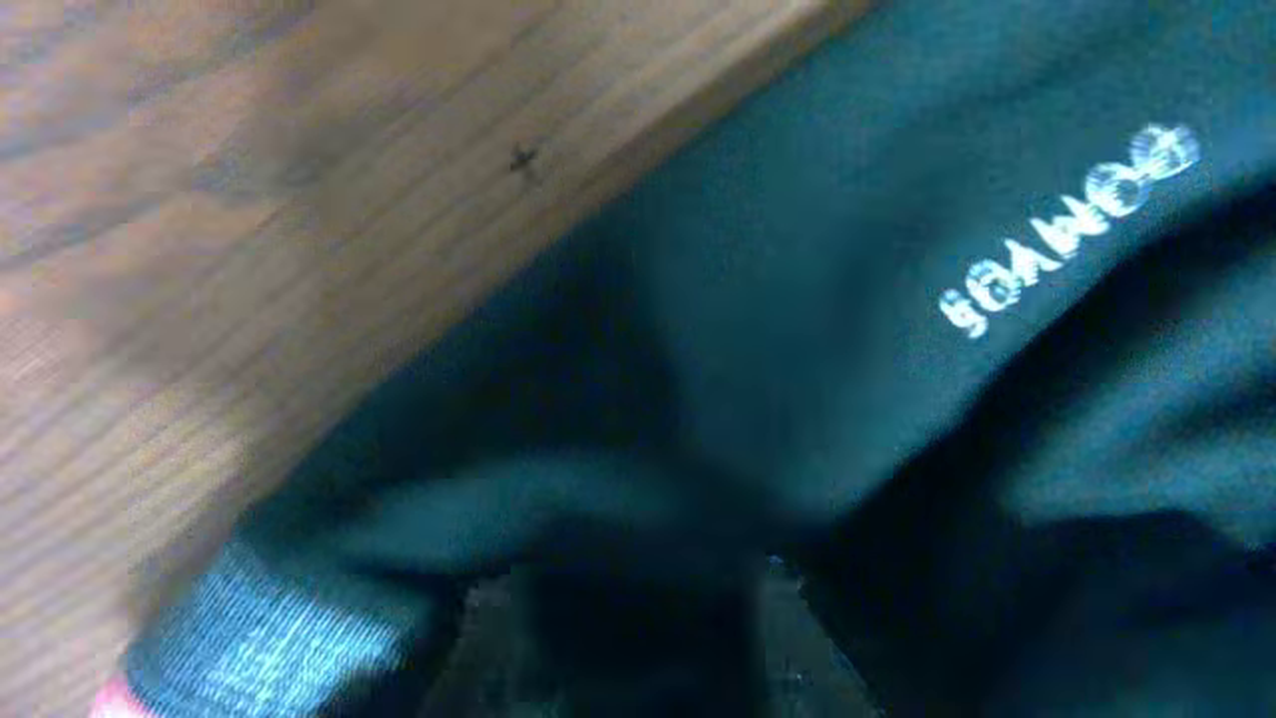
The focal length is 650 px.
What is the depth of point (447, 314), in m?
0.114
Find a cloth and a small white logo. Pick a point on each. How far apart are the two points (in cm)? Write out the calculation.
Cloth: pixel (884, 358), depth ≈ 10.3 cm
Small white logo: pixel (1163, 148), depth ≈ 9.8 cm
Offset across the image ≈ 5.2 cm
Depth offset = 10.3 - 9.8 = 0.5 cm
Distance = sqrt(offset across the image^2 + depth offset^2) = sqrt(5.2^2 + 0.5^2) = 5.2 cm
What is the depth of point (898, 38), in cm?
9.9
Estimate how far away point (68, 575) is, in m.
0.126
